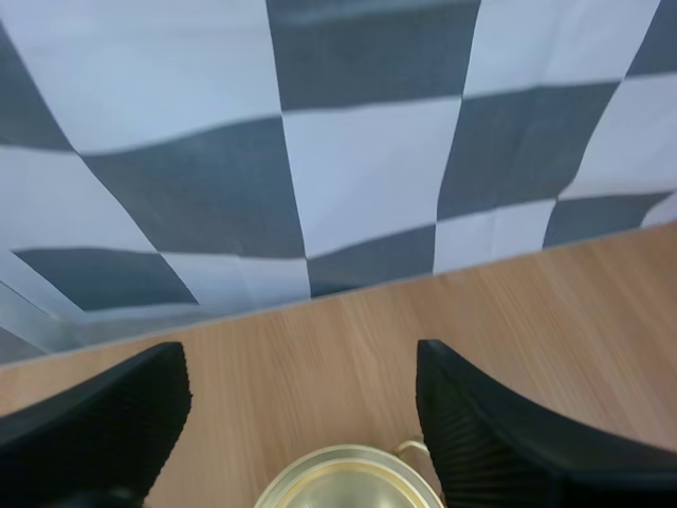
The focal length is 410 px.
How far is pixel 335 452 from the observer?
0.352 metres

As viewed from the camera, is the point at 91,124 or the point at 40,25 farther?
the point at 91,124

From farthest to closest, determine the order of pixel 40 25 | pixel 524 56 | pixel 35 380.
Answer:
1. pixel 35 380
2. pixel 524 56
3. pixel 40 25

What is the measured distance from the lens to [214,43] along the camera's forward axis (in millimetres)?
283

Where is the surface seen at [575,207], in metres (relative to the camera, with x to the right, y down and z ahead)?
(0.286, -0.056, 0.508)

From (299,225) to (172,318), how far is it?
0.891ft

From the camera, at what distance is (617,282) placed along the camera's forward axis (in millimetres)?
525

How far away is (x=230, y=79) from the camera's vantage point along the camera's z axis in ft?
1.002

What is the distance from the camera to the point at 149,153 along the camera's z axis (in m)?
0.330

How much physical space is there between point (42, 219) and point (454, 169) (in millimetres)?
403

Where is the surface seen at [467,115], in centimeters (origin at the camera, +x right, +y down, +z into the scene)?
(11.1, -12.6, 37.7)

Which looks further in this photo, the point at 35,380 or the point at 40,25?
the point at 35,380

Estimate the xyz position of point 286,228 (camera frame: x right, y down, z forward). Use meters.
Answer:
(-0.061, -0.026, 0.422)

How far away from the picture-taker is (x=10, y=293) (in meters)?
0.484

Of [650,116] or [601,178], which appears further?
[601,178]

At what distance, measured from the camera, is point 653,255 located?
1.794 ft

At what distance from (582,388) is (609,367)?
0.151 ft

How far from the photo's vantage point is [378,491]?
1.110ft

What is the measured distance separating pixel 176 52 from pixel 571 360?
495 mm

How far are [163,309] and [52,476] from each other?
528mm

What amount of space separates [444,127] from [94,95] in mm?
284

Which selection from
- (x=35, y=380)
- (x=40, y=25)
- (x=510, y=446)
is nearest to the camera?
(x=510, y=446)

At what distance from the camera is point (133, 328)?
1.920 ft
